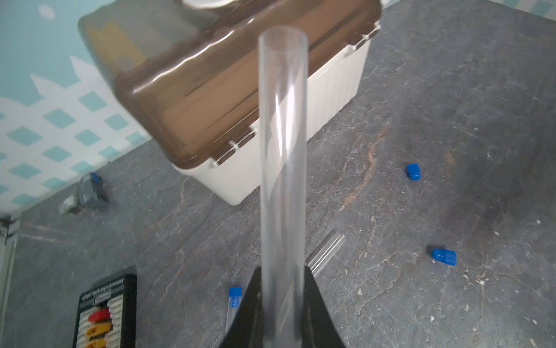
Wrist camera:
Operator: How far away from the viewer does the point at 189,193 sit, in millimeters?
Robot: About 339mm.
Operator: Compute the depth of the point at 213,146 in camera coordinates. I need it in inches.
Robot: Approximately 7.6in.
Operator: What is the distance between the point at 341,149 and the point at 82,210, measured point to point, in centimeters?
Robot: My estimate is 47.8cm.
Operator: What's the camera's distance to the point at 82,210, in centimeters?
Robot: The depth is 35.4cm.
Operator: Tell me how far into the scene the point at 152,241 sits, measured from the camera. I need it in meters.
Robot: Its depth is about 0.308m.
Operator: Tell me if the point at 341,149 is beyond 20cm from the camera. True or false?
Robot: true
